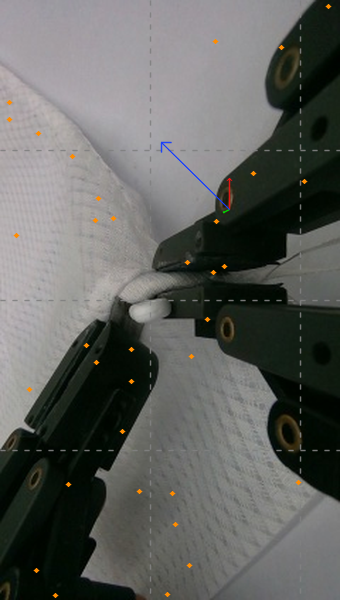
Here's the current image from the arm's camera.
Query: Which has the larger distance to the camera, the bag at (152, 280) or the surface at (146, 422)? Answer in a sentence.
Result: As for the bag at (152, 280) and the surface at (146, 422), the farther away is the surface at (146, 422).
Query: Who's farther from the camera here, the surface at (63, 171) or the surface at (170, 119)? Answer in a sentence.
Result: Comparing the surface at (63, 171) with the surface at (170, 119), the object at greater depth is the surface at (63, 171).
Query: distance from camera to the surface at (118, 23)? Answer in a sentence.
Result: The image puts the surface at (118, 23) at a depth of 15.8 cm.
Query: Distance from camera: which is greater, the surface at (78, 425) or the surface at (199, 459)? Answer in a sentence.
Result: Measured from the camera, the farther of the surface at (78, 425) and the surface at (199, 459) is the surface at (199, 459).
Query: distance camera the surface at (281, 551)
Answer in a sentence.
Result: The camera's distance to the surface at (281, 551) comes out to 13.0 cm.
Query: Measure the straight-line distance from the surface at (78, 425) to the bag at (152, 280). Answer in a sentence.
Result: The distance from the surface at (78, 425) to the bag at (152, 280) is 5.6 cm.
